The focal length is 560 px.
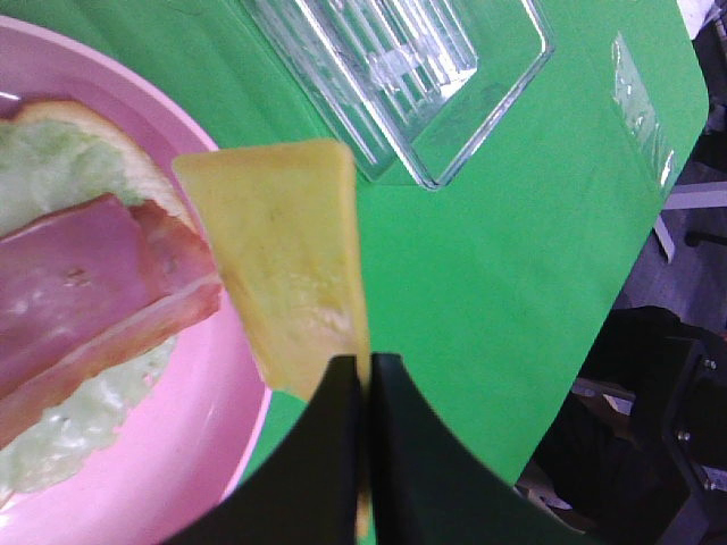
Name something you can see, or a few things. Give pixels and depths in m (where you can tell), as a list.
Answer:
- reddish bacon strip (80,284): 0.185 m
- cheese (284,260)

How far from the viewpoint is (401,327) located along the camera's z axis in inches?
12.38

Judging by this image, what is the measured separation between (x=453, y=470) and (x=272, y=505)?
24 millimetres

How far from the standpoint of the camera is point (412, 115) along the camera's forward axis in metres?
0.318

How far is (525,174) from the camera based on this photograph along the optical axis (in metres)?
0.382

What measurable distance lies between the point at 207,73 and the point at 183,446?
0.158 metres

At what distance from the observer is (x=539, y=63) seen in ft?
1.028

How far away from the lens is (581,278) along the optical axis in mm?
423

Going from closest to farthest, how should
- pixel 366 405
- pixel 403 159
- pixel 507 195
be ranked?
pixel 366 405, pixel 403 159, pixel 507 195

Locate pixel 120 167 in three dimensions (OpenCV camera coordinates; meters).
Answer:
(-0.085, -0.028, 0.200)

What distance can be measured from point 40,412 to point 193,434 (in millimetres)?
65

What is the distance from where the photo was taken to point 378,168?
0.298 metres

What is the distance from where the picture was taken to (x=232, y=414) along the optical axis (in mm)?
227

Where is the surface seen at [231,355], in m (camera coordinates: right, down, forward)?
(-0.054, 0.045, 0.232)

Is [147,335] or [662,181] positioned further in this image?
[662,181]

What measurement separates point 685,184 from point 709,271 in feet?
1.365

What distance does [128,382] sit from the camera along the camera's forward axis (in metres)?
0.197

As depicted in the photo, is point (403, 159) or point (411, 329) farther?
point (411, 329)
